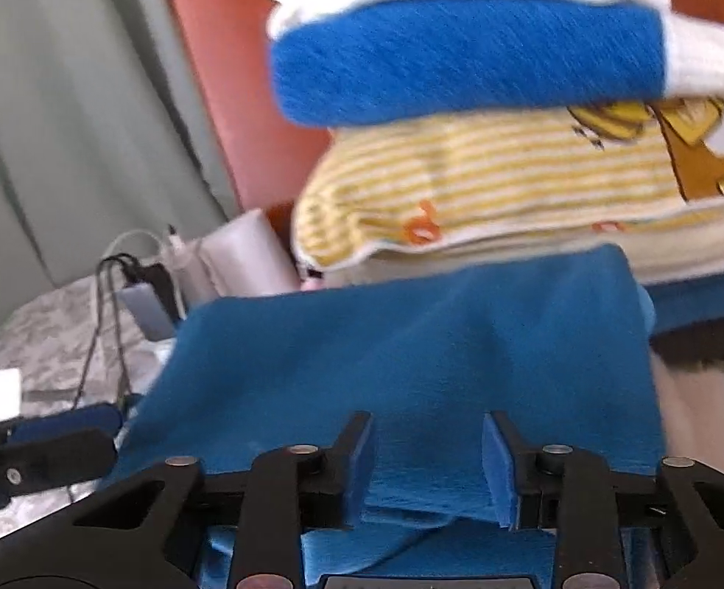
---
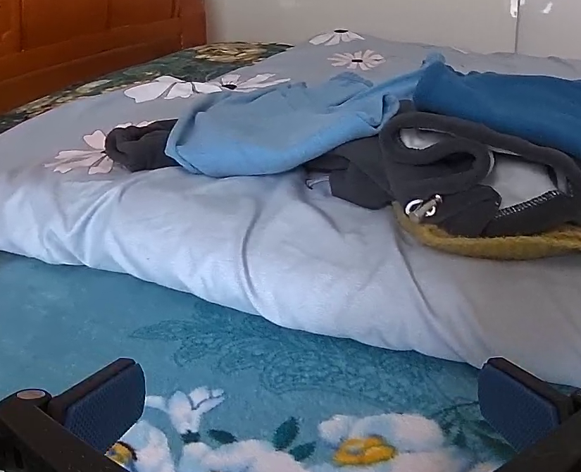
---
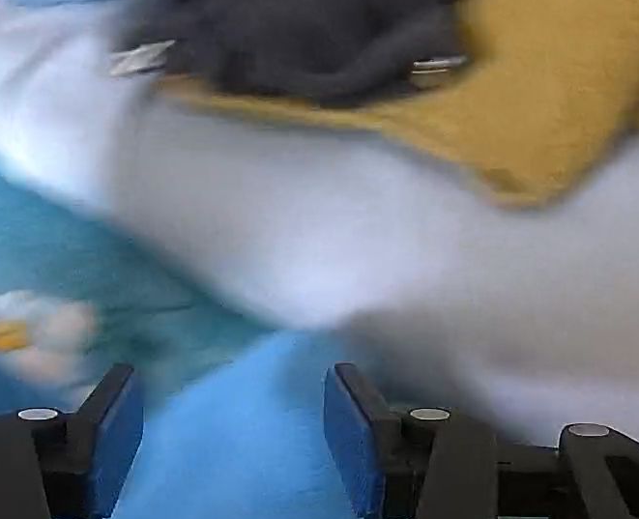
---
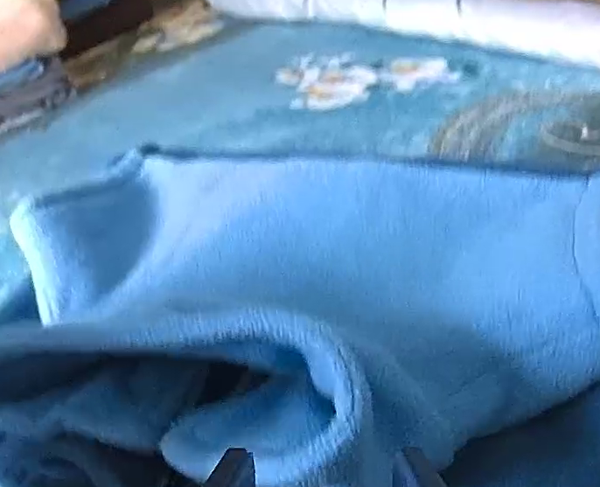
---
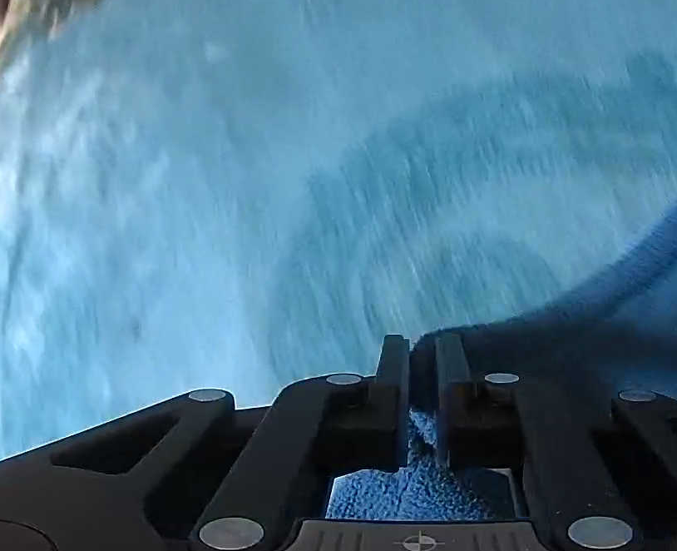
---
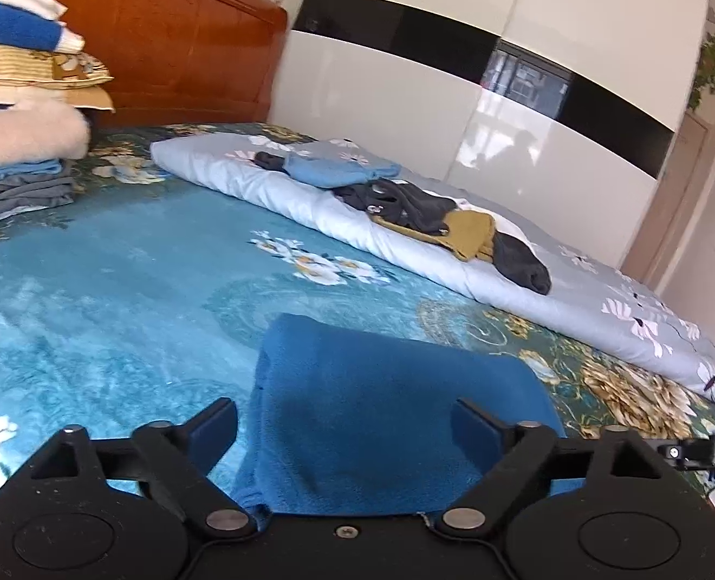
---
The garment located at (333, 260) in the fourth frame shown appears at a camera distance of 29.7 centimetres.
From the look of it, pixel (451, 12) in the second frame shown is 143.0 centimetres from the camera.
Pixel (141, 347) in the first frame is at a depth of 55.6 centimetres.
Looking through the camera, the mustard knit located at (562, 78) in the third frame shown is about 26.7 centimetres away.
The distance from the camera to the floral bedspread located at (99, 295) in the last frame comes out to 36.3 centimetres.
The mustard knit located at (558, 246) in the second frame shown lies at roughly 30.4 centimetres from the camera.
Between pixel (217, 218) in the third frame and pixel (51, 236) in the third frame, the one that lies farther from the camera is pixel (51, 236) in the third frame.
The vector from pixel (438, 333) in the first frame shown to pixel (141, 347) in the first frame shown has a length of 41.7 centimetres.
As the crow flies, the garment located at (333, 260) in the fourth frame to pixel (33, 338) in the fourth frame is 13.7 centimetres.
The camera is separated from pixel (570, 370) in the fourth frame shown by 21.9 centimetres.
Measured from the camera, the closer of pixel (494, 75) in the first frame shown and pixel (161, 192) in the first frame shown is pixel (494, 75) in the first frame shown.
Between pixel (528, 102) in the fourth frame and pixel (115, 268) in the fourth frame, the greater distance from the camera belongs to pixel (528, 102) in the fourth frame.
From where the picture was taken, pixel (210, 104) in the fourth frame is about 70.2 centimetres away.
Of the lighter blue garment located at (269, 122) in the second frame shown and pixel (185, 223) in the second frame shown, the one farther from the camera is the lighter blue garment located at (269, 122) in the second frame shown.
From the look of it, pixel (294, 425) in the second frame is 27.3 centimetres from the camera.
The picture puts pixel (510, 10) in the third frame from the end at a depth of 61.4 centimetres.
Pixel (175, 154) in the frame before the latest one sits 30.6 centimetres from the camera.
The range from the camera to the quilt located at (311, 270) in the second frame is 33.1 centimetres.
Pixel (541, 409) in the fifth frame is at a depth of 8.7 centimetres.
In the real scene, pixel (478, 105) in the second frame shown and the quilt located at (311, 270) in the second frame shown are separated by 15.8 centimetres, point to point.
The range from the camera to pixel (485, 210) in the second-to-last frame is 22.4 centimetres.
